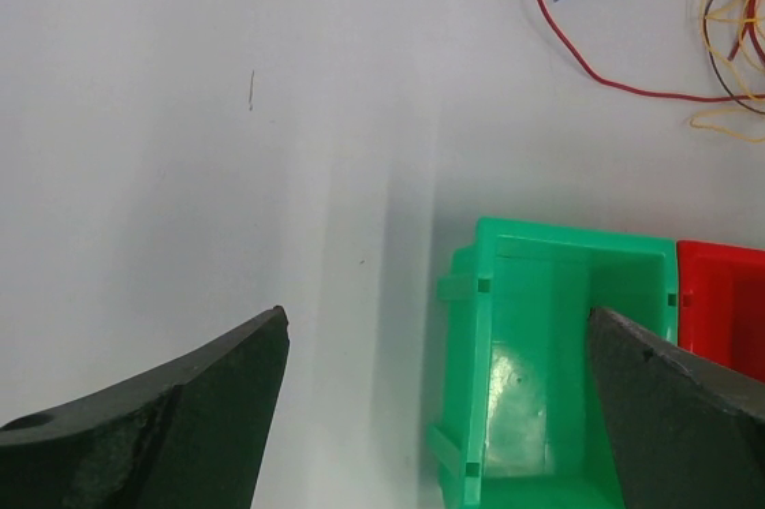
### If the green bin located at (521, 445) gets towed away from the middle of the image, which side goes last, left or right?
left

### Would rotating the camera to the left push the red bin located at (760, 310) further from the centre of view?
yes

### Suppose the image is mirrored so that its top and bottom trade places. Is the red bin located at (760, 310) then on the right or left side?
right

